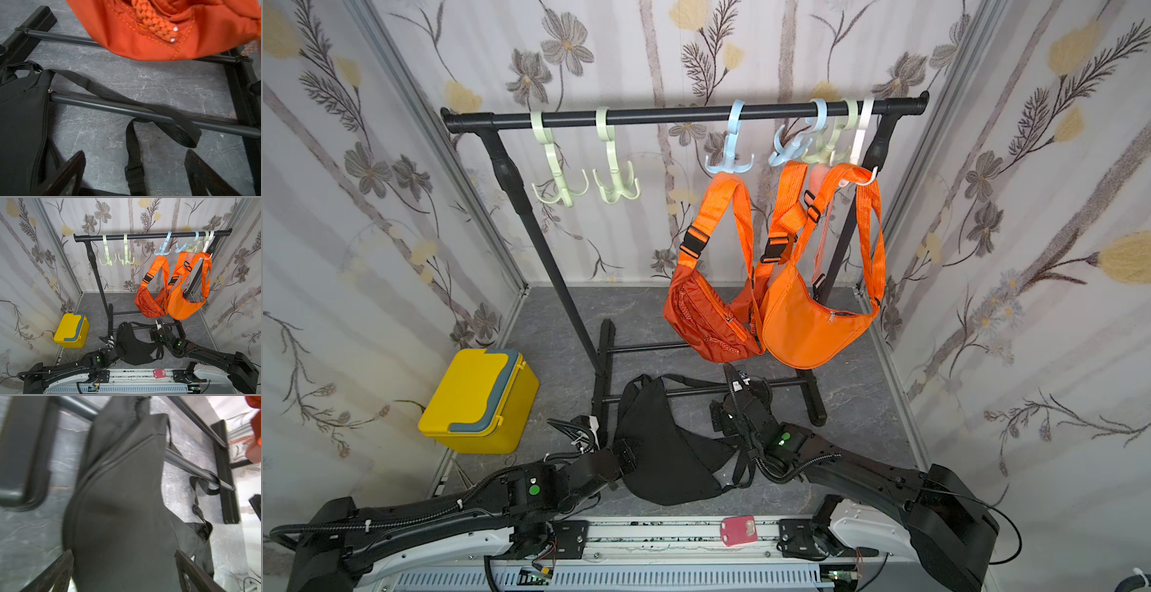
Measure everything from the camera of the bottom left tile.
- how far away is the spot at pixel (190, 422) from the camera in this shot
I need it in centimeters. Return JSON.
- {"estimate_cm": 34.7}
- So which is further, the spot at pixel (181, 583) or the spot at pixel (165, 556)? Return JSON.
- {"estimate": "spot at pixel (165, 556)"}
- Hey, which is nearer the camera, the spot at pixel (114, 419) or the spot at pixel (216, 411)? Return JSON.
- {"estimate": "spot at pixel (114, 419)"}
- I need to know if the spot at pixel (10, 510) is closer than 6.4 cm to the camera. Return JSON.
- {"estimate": false}
